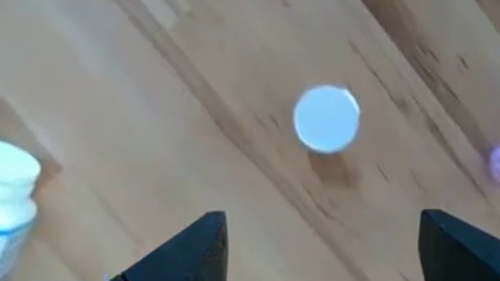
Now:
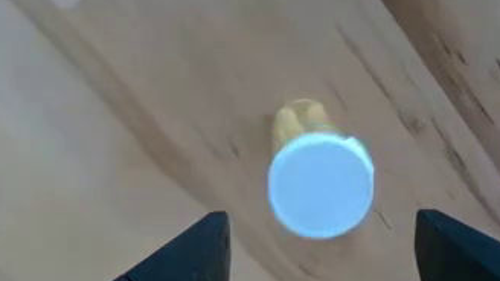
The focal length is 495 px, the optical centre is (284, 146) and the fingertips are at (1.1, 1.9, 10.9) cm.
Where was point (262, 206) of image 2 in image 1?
[294, 163]
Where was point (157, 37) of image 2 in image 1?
[226, 46]
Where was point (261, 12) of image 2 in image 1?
[294, 28]
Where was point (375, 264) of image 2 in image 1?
[379, 210]
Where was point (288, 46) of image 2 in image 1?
[313, 50]
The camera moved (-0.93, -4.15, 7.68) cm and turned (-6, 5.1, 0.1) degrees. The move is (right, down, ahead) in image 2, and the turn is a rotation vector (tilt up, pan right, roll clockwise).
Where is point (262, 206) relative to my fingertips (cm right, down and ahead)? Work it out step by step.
Same point in image 1: (294, 163)
Lens distortion: small
Corrected for the turn = (294, 163) rotated by (6, -5.1, -0.1) degrees = (250, 111)
Parallax in y = 111 − 206 = -95 px
Pixels from centre = 111 − 146 = -35 px
Depth = (focal length × move down − pixels from centre × move ahead) / parallax = (495 × (-4.15) − (-35) × 7.68) / (-95) = (-2054.25 − (-268.8)) / (-95) = -1785.45 / (-95) = 18.8 cm
Right of the camera = (x − centre x) × depth / focal length = (262 − 284) × 18.8 / 495 = -0.8 cm
Down from the camera = (y − centre y) × depth / focal length = (206 − 146) × 18.8 / 495 = 2.3 cm
Offset = (right, down, depth) − fingertips = (-0.8, 2.3, 18.8) − (1.1, 1.9, 10.9) = (-1.9, 0.4, 7.9) cm
Between the fingers? no
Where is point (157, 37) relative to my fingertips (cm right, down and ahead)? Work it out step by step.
Same point in image 1: (226, 46)
Lens distortion: small
Corrected for the turn = (226, 46) rotated by (6, -5.1, -0.1) degrees = (178, -11)
Parallax in y = -11 − 37 = -48 px
Pixels from centre = -11 − 146 = -157 px
Depth = (focal length × move down − pixels from centre × move ahead) / parallax = (495 × (-4.15) − (-157) × 7.68) / (-48) = (-2054.25 − (-1205.76)) / (-48) = -848.49 / (-48) = 17.7 cm
Right of the camera = (x − centre x) × depth / focal length = (157 − 284) × 17.7 / 495 = -4.5 cm
Down from the camera = (y − centre y) × depth / focal length = (37 − 146) × 17.7 / 495 = -3.9 cm
Offset = (right, down, depth) − fingertips = (-4.5, -3.9, 17.7) − (1.1, 1.9, 10.9) = (-5.6, -5.8, 6.8) cm
Between the fingers? no
